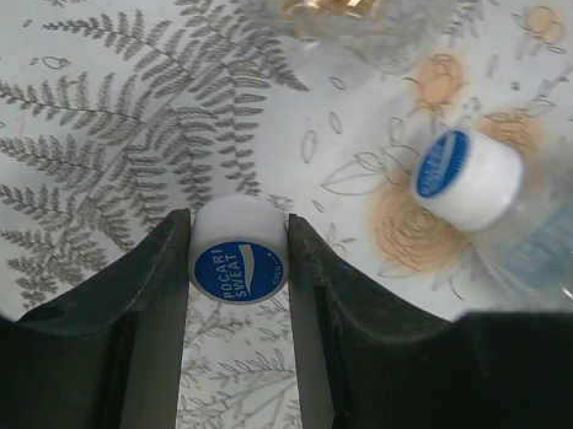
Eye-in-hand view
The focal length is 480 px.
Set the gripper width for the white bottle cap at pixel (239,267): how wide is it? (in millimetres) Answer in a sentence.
The real width of the white bottle cap at pixel (239,267) is roughly 26 millimetres.

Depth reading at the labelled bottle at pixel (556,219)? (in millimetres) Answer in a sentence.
The depth of the labelled bottle at pixel (556,219) is 143 millimetres.

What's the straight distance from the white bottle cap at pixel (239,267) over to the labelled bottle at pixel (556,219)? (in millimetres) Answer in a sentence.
The direct distance between the white bottle cap at pixel (239,267) and the labelled bottle at pixel (556,219) works out to 96 millimetres.

